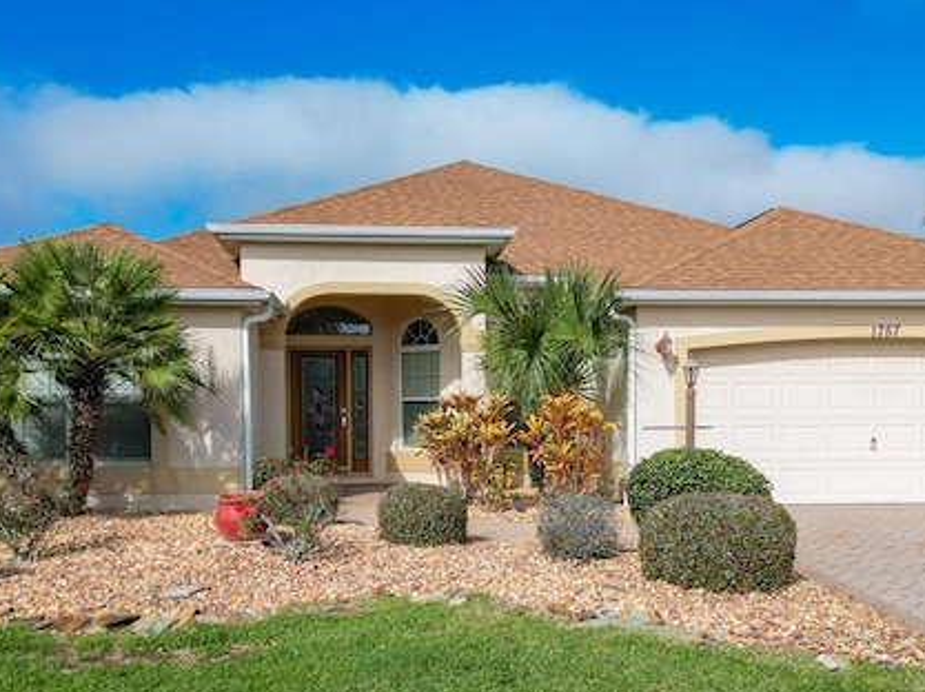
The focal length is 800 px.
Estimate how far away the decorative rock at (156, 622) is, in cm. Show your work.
Edge pixels: (130, 629), (177, 619)
Physical size ≈ 38.0 cm
Apparent size = √((177 - 130)² + (629 - 619)²) = 48 px
Depth = focal length · physical size / apparent size = 800 · 38.0 / 48 = 633.3 cm
